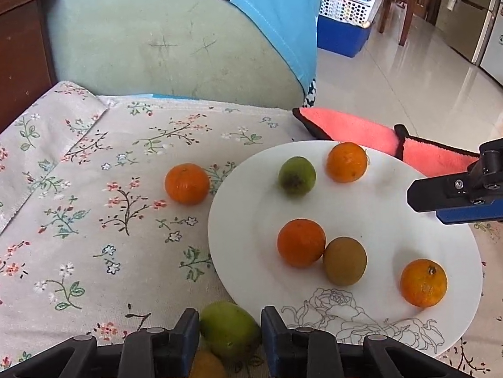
If this photo were placed immediately to the left of another photo, would the white plate at (369, 210) be closer to the join than to this photo's outer edge?
yes
In a top-to-bottom list of what's in the photo, would the green fruit at (232, 335) be placed ahead of the stray orange at (302, 238)?
no
Suppose the floral cloth at (61, 236) moved straight down the image without any sideways drift. Would it end up in the right half of the frame?
no
